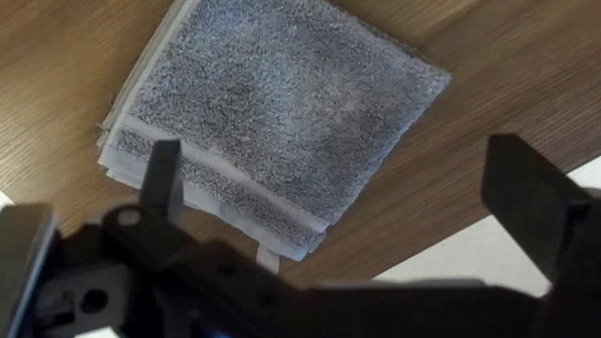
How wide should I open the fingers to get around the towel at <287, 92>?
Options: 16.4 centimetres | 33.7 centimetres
16.4 centimetres
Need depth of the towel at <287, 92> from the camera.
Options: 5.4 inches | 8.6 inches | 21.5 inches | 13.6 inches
13.6 inches
